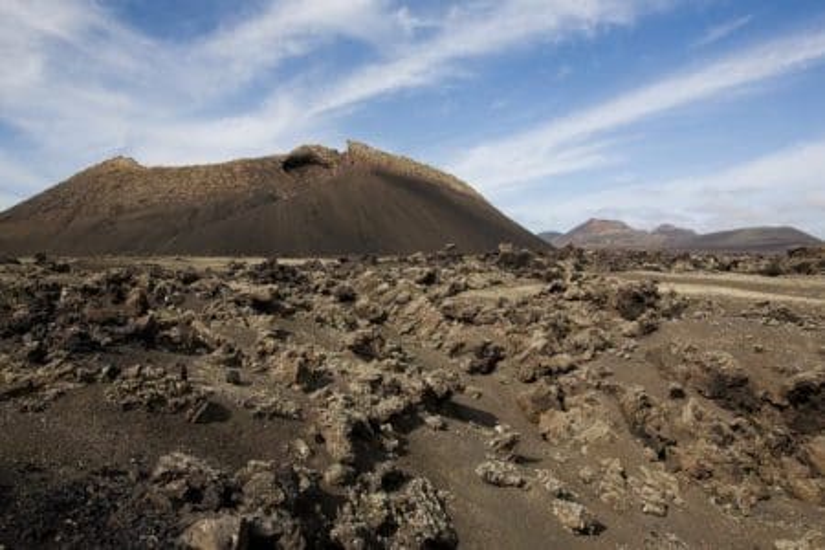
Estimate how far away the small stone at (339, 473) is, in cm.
879.3
